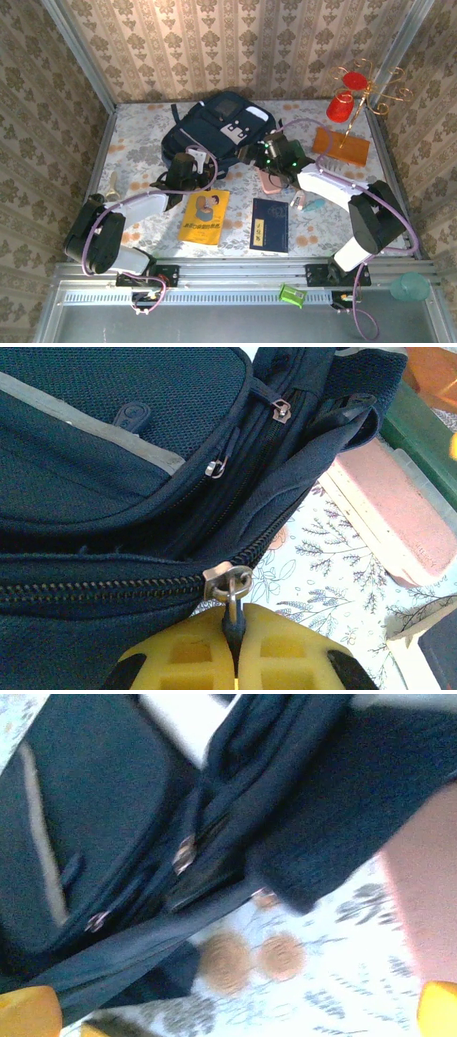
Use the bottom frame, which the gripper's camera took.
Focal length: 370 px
If I'm the end effector, what's the offset to the bag seen at (110, 789) from my fingertips?
(A) left: 7.5 cm, then up: 1.8 cm, then forward: 15.2 cm
(B) right: 7.5 cm, then up: 1.8 cm, then forward: 15.2 cm
-> A
